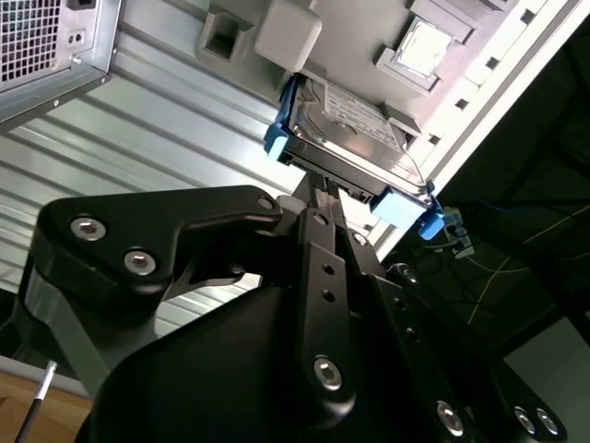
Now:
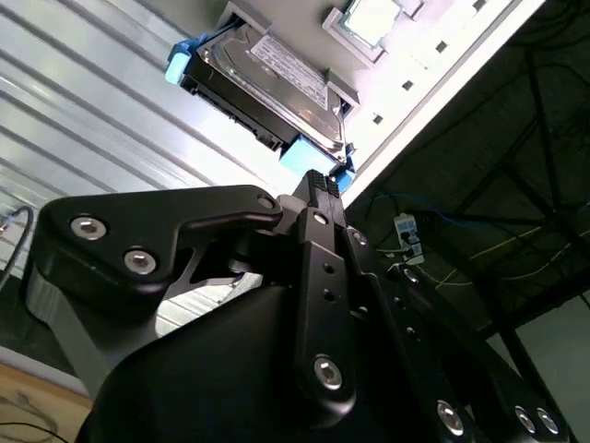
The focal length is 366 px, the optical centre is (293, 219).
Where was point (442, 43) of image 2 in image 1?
[494, 60]
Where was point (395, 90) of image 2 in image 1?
[450, 111]
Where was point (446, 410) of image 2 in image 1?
on the gripper
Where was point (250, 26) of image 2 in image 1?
[312, 80]
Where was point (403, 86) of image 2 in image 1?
[457, 105]
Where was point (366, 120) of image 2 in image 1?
[424, 143]
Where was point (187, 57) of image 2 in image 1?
[286, 138]
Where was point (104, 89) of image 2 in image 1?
[174, 149]
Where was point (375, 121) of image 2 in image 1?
[432, 141]
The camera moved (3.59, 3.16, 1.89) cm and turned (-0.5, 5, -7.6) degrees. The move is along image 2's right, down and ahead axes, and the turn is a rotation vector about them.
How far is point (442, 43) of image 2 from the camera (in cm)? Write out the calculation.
Same point in image 1: (494, 60)
Lens distortion: small
With the camera's turn undone = (494, 60) rotated by (0.5, -5, 7.6) degrees = (473, 88)
Shift in y = 88 - 43 = 45 px
Pixels from centre = 88 - 219 = -131 px
Depth = (focal length * move down - pixels from centre * move ahead) / shift = (366 * 3.16 - (-131) * 1.89) / 45 = (1156.56 - (-247.59)) / 45 = 1404.15 / 45 = 31.2 cm
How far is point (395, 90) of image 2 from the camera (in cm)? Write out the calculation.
Same point in image 1: (450, 111)
Lens distortion: small
With the camera's turn undone = (450, 111) rotated by (0.5, -5, 7.6) degrees = (426, 130)
Shift in y = 130 - 90 = 40 px
Pixels from centre = 130 - 219 = -89 px
Depth = (focal length * move down - pixels from centre * move ahead) / shift = (366 * 3.16 - (-89) * 1.89) / 40 = (1156.56 - (-168.21)) / 40 = 1324.77 / 40 = 33.1 cm
